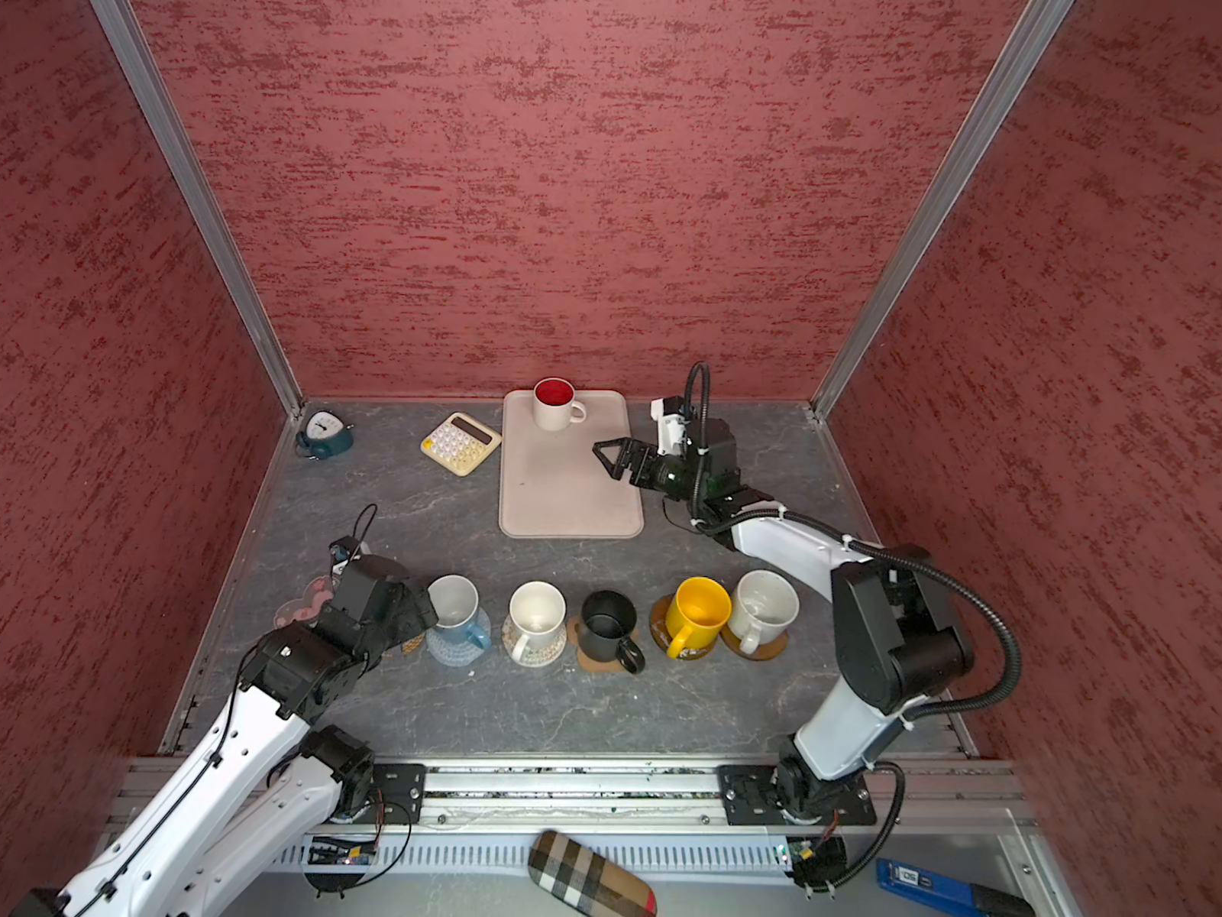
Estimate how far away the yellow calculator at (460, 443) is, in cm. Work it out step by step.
Edge pixels: (439, 464), (481, 422)
Physical size: about 12.7 cm
Apparent size = sqrt((481 - 439)^2 + (464 - 422)^2) = 59 px
Focal length: about 550 px
Distance from the camera = focal length * physical size / apparent size = 550 * 12.7 / 59 = 118.4 cm
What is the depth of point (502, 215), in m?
0.93
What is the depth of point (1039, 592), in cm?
73.5
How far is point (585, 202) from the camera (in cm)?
90.9
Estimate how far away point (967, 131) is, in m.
0.82
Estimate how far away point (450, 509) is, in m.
1.06
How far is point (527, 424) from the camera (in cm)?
119.1
